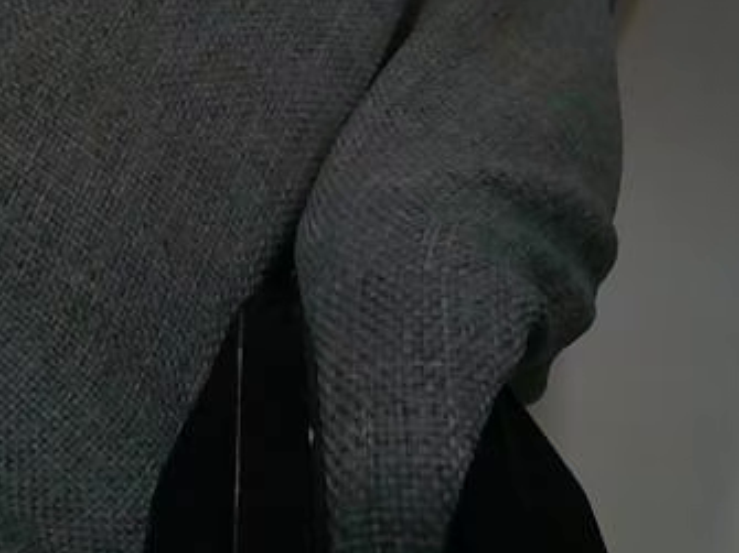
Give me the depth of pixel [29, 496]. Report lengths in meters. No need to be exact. Maybe 0.08 meters.
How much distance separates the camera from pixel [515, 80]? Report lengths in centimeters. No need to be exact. Estimated at 12 centimeters.
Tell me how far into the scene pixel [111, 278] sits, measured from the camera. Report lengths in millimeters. Roughly 93 millimeters.
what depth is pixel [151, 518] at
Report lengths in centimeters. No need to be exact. Maybe 7 centimeters.
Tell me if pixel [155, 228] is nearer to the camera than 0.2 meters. yes
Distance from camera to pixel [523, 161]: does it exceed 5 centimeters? yes
